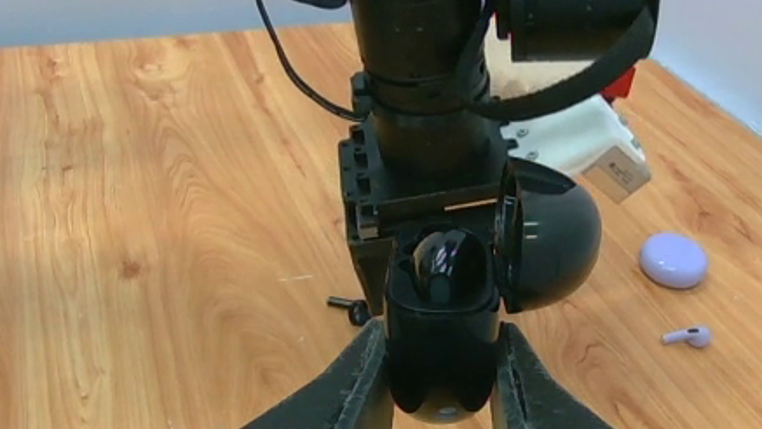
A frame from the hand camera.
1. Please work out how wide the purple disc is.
~4.9 cm.
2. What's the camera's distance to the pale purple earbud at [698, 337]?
~44.8 cm.
